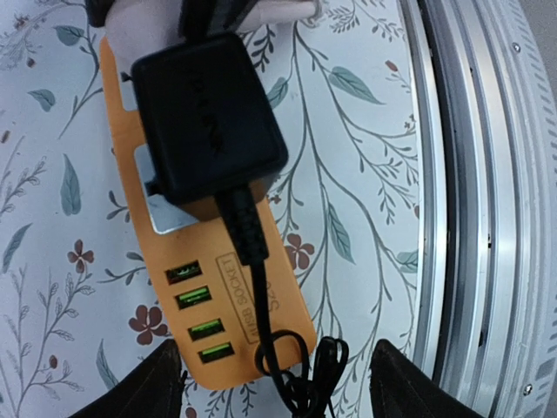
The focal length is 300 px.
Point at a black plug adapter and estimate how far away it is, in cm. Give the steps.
Pixel: (215, 141)
Opposite edges: (147, 140), (271, 109)
Span in pixels = √((271 - 147)² + (140 - 109)²) = 128 px
Actual span ≈ 2.5 cm
Distance from the camera = focal length × actual span / span in pixels = 300 × 2.5 / 128 = 5.9 cm
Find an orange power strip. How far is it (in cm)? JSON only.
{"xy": [202, 285], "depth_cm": 9.6}
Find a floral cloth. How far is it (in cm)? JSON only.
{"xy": [82, 320], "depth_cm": 11.6}
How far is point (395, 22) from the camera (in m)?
0.161
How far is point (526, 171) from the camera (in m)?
0.160
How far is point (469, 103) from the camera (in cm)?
16.0
